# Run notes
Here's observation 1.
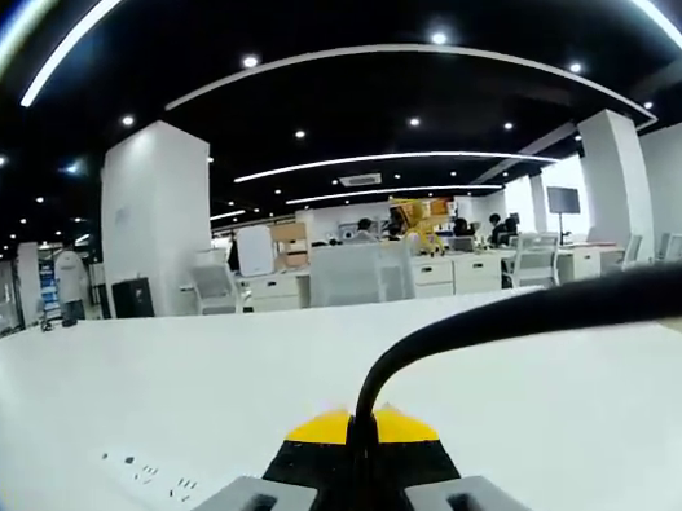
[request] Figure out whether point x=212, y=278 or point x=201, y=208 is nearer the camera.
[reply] point x=212, y=278
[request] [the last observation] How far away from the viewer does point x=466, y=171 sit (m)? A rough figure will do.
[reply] 4.9
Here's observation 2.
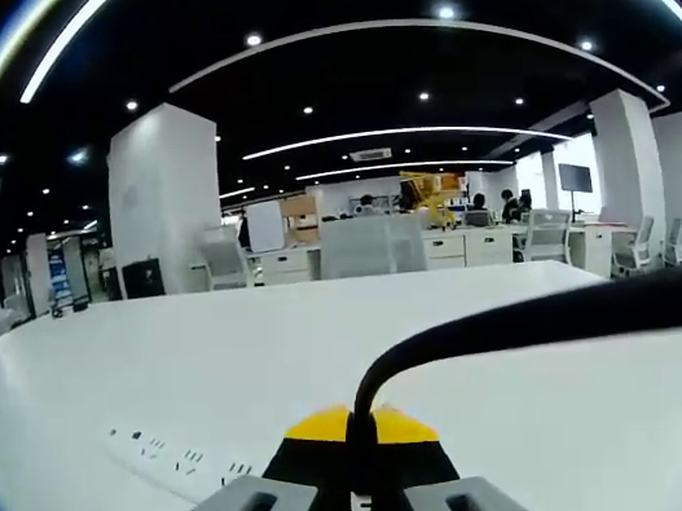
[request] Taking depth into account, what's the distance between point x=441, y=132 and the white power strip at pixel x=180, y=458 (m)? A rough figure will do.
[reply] 5.4
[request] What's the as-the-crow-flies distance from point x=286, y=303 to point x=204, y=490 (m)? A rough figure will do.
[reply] 0.4
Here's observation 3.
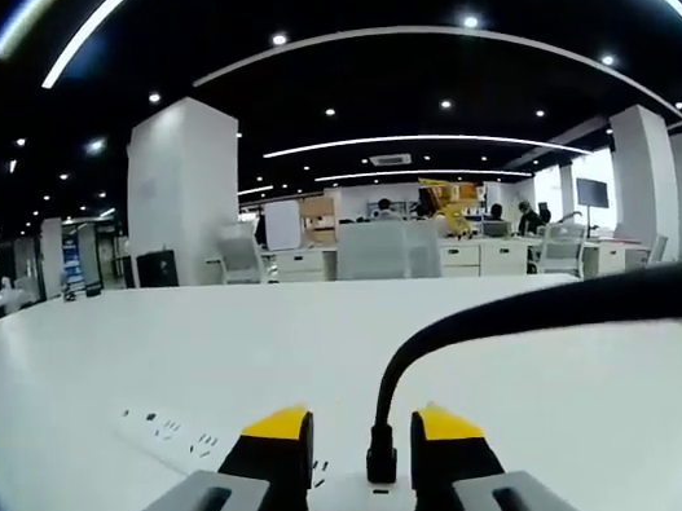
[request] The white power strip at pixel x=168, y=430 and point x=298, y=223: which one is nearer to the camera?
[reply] white power strip at pixel x=168, y=430
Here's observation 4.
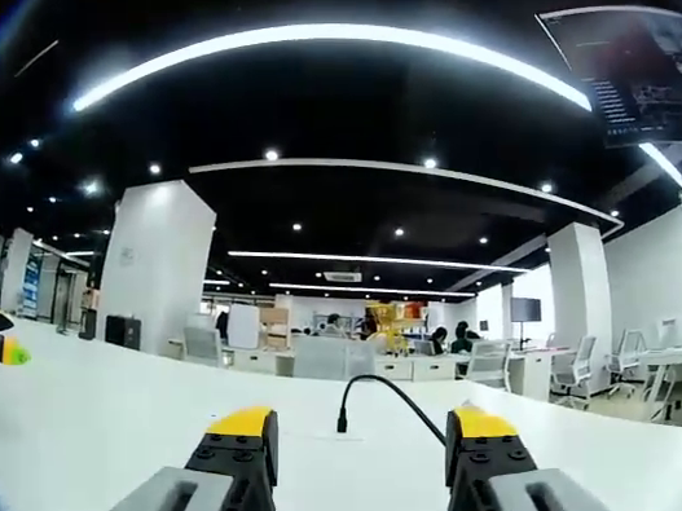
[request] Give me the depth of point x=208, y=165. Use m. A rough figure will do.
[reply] 2.9
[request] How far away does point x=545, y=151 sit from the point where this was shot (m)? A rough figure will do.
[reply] 2.2
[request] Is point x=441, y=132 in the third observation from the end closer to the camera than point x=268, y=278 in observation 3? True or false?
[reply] False.
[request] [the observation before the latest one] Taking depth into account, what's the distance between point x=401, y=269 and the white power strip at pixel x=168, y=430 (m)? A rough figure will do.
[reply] 1.1
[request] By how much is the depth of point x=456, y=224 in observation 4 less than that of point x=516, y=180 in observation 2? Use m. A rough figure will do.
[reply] 0.7
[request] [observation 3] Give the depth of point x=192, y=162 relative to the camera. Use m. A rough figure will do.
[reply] 2.4
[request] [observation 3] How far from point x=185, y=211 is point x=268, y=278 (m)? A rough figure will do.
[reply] 1.1
